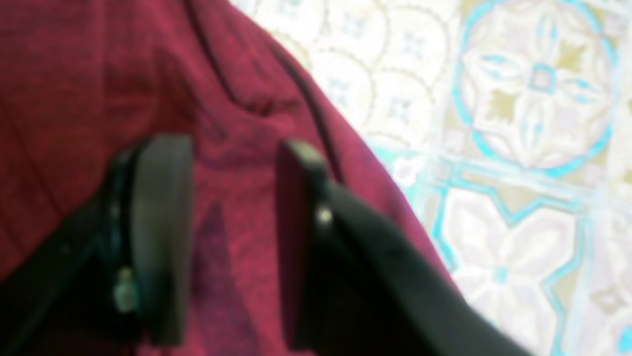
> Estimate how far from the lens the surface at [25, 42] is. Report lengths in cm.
15.0 cm
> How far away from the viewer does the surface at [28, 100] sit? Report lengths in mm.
147 mm
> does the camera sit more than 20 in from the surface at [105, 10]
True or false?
false
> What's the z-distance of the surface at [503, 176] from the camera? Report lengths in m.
0.234 m
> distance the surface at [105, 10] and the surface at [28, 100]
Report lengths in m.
0.041 m
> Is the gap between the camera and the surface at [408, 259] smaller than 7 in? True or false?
true
